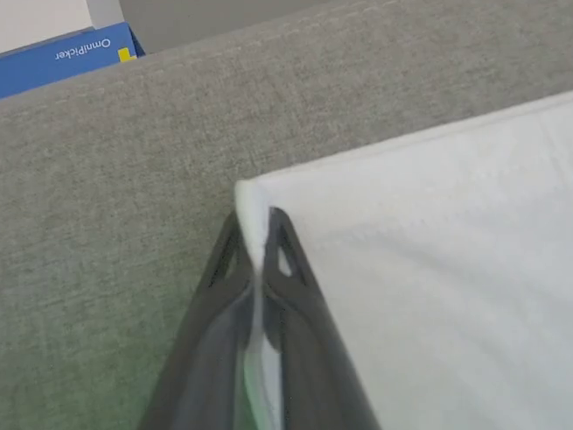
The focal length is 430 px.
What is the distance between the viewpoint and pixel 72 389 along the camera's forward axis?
91mm

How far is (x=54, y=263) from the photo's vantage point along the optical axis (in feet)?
0.322

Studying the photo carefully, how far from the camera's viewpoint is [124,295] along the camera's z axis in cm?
9.6

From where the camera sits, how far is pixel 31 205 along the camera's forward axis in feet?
0.332

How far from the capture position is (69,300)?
0.096 meters

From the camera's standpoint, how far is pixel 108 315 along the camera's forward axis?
9.5 centimetres

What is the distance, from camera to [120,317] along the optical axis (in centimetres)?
9.5

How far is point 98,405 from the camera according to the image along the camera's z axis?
0.090m

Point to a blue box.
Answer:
(17, 70)
